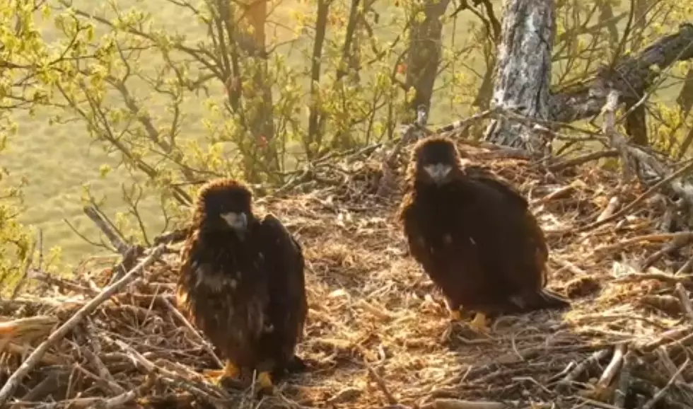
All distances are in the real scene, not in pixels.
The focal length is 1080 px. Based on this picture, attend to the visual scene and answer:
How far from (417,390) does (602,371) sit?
699mm

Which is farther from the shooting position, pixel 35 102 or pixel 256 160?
pixel 256 160

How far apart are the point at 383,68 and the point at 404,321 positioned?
690 centimetres

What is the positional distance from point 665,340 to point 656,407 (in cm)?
29

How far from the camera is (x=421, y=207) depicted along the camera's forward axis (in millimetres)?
4883

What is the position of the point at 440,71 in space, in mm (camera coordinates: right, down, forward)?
(1152, -1631, 13289)

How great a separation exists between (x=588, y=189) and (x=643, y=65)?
2.49 meters

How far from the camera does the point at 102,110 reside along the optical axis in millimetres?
12828

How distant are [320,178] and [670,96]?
54.2ft

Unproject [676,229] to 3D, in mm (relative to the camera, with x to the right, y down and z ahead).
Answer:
(1615, 123, 5289)

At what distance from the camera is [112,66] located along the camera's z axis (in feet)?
39.7

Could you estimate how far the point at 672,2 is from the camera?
1173 cm

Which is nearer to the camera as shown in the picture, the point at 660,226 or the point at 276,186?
the point at 660,226

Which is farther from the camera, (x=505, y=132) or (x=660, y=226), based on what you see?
(x=505, y=132)

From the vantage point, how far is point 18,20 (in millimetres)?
9945

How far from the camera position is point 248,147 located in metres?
11.6

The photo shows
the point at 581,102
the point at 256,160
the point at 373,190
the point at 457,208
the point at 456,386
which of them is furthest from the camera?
the point at 256,160

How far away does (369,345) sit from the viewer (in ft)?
15.7

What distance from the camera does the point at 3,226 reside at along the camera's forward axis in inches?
453

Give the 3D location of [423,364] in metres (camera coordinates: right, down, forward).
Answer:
(0.32, 0.66, 4.50)

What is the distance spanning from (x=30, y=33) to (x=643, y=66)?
4880 mm

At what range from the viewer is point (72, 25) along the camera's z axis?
9.23 metres

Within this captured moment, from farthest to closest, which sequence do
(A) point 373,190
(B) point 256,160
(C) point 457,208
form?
(B) point 256,160
(A) point 373,190
(C) point 457,208
